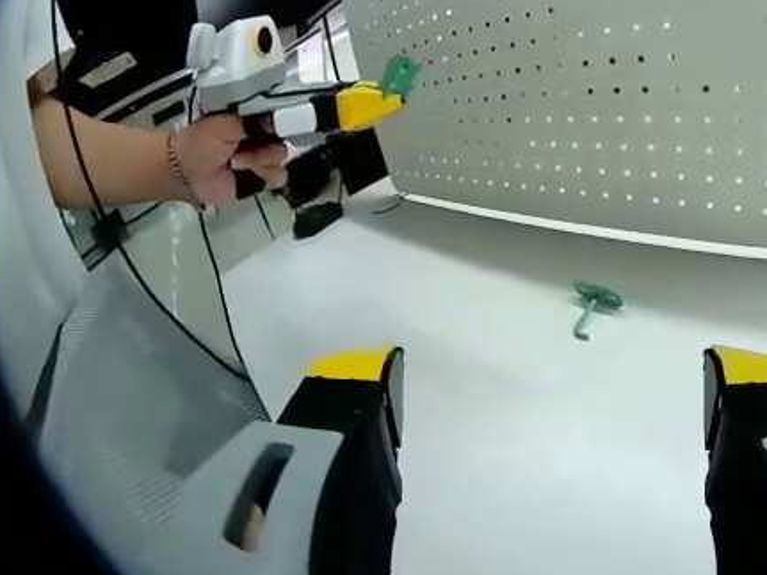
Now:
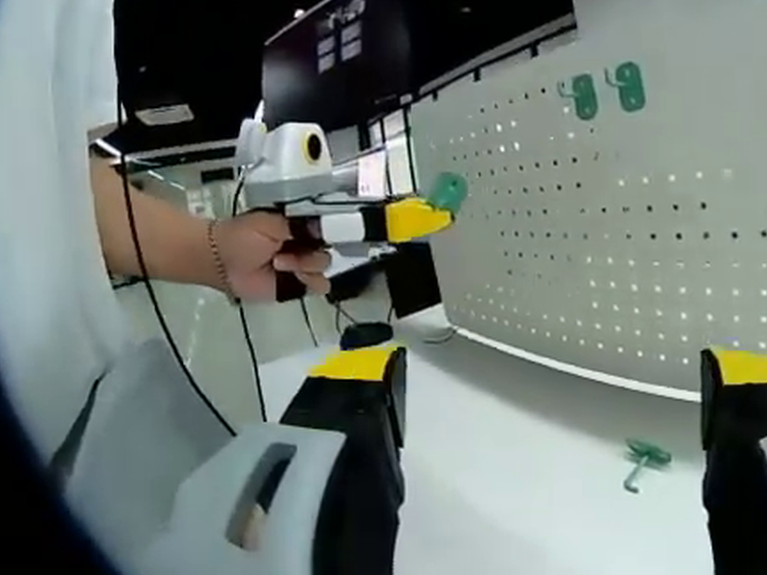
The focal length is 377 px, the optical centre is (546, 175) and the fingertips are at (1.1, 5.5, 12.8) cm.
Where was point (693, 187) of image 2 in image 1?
[630, 40]
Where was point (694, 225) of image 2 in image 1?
[632, 76]
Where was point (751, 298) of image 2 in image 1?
[696, 155]
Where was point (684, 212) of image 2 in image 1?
[620, 63]
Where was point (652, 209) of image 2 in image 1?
[588, 63]
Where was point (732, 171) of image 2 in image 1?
[671, 24]
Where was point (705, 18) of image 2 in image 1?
out of view
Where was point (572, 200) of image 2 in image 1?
[506, 60]
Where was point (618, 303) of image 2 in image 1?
[560, 162]
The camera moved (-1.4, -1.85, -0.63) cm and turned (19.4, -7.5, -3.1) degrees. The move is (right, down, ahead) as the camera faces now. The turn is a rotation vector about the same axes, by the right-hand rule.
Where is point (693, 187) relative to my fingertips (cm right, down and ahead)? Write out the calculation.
In image 1: (630, 40)
Lens distortion: too large to triangulate
Depth by eye ≈ 30.3 cm
Right of the camera ≈ 12.5 cm
Down from the camera ≈ 1.0 cm
From the fingertips = (right, down, depth) − fingertips = (12.5, 1.0, 30.3) − (1.1, 5.5, 12.8) = (11.4, -4.5, 17.5) cm
Would closing now pinch that exact spot? no
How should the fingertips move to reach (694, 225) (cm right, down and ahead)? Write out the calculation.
In image 1: (632, 76)
Lens distortion: too large to triangulate
Depth by eye ≈ 30.6 cm
Right of the camera ≈ 12.8 cm
Down from the camera ≈ 4.3 cm
From the fingertips = (right, down, depth) − fingertips = (12.8, 4.3, 30.6) − (1.1, 5.5, 12.8) = (11.7, -1.2, 17.8) cm
Would closing now pinch that exact spot? no
